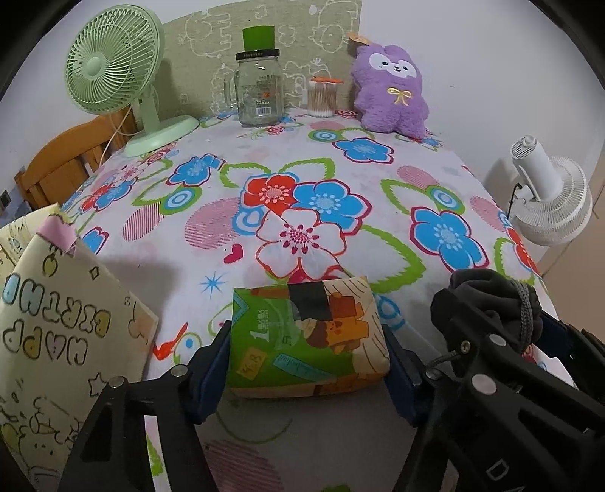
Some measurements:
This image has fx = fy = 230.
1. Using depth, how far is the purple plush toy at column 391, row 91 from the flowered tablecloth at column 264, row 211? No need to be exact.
316 millimeters
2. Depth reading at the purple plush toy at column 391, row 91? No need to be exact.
288 millimeters
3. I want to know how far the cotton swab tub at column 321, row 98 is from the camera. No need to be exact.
352 millimeters
